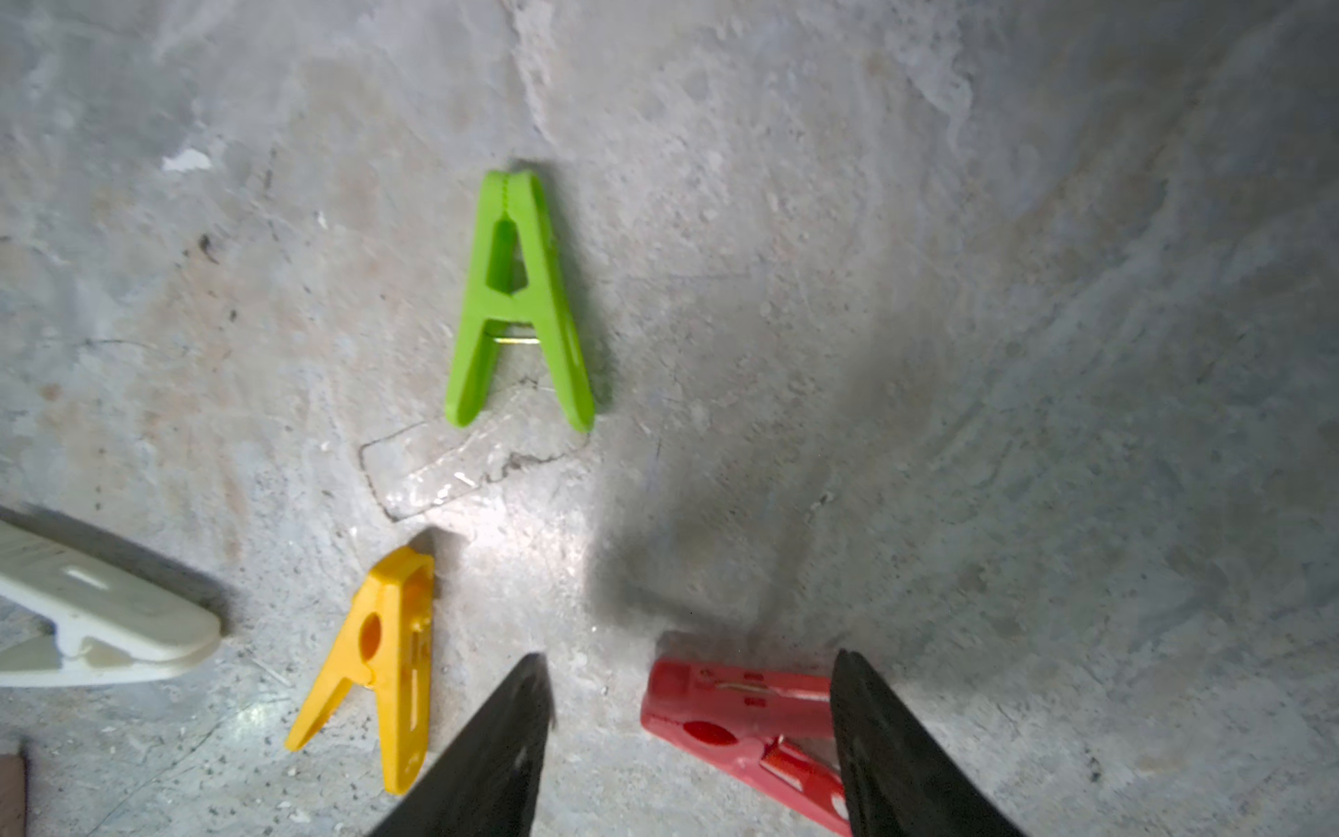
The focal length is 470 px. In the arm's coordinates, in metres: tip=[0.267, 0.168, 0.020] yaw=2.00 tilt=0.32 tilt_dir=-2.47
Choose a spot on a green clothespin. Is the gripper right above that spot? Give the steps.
Green clothespin: at (516, 305)
Going straight down, the gripper lands at: (690, 627)
Error right in the image ≈ -0.034 m
Error up in the image ≈ 0.070 m
Image right, in the arm's axes = (cos(yaw), sin(yaw)) = (cos(2.00), sin(2.00)) = (-0.416, 0.909)
Image up, in the arm's axes = (-sin(yaw), cos(yaw)) = (-0.909, -0.416)
Move = error right * image right + error up * image up = -0.034 * (-0.416, 0.909) + 0.070 * (-0.909, -0.416) = (-0.049, -0.060) m
Target = tip + move = (0.267, 0.168) + (-0.049, -0.060) = (0.218, 0.108) m
Length of the move = sqrt((-0.049)^2 + (-0.060)^2) = 0.077 m
Lined up (within 0.02 m)? 0.077 >= 0.02, so no
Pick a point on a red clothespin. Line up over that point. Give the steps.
Red clothespin: at (738, 713)
Going straight down, the gripper lands at: (690, 627)
Error right in the image ≈ 0.012 m
Error up in the image ≈ -0.012 m
Image right, in the arm's axes = (cos(yaw), sin(yaw)) = (cos(2.00), sin(2.00)) = (-0.416, 0.909)
Image up, in the arm's axes = (-sin(yaw), cos(yaw)) = (-0.909, -0.416)
Move = error right * image right + error up * image up = 0.012 * (-0.416, 0.909) + (-0.012) * (-0.909, -0.416) = (0.006, 0.016) m
Target = tip + move = (0.267, 0.168) + (0.006, 0.016) = (0.273, 0.184) m
Length of the move = sqrt(0.006^2 + 0.016^2) = 0.017 m
Lined up already (within 0.02 m)? 0.017 < 0.02, so yes
